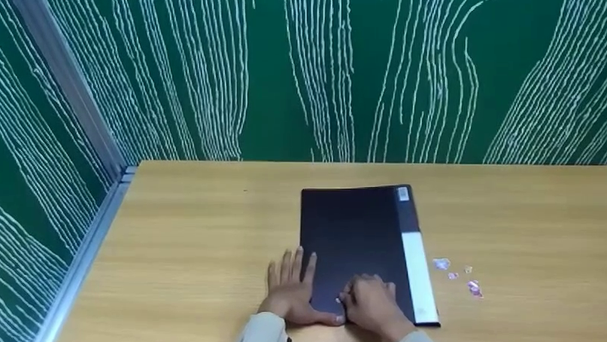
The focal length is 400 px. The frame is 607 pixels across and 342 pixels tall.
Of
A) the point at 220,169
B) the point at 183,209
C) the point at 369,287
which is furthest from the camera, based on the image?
the point at 220,169

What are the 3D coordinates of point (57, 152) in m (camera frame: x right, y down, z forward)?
(-0.496, -0.036, 0.780)

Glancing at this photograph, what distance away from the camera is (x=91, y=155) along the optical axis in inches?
35.55

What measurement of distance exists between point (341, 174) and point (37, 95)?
0.63m

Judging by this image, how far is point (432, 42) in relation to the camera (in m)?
0.72

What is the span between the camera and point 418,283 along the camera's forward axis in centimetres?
70.2

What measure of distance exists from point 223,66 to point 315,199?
33.9 centimetres

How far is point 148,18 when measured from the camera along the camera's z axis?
0.71m

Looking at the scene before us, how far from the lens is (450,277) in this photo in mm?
722

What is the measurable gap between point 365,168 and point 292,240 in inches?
10.13

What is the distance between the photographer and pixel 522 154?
91.1 centimetres

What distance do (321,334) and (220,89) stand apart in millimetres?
507

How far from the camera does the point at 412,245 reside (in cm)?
76.1

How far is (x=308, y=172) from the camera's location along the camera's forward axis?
36.66 inches

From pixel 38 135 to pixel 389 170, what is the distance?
720 mm

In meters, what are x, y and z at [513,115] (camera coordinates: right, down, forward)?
(0.426, -0.111, 0.836)

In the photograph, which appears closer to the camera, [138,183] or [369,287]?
[369,287]

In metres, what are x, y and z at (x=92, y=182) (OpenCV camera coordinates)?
(-0.510, 0.027, 0.936)

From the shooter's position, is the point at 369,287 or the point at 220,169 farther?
the point at 220,169

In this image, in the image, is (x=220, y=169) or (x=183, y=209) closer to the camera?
(x=183, y=209)

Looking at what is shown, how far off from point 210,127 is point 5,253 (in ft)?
1.48

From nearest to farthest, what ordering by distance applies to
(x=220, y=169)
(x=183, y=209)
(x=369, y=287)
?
(x=369, y=287) < (x=183, y=209) < (x=220, y=169)

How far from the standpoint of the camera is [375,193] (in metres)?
0.88
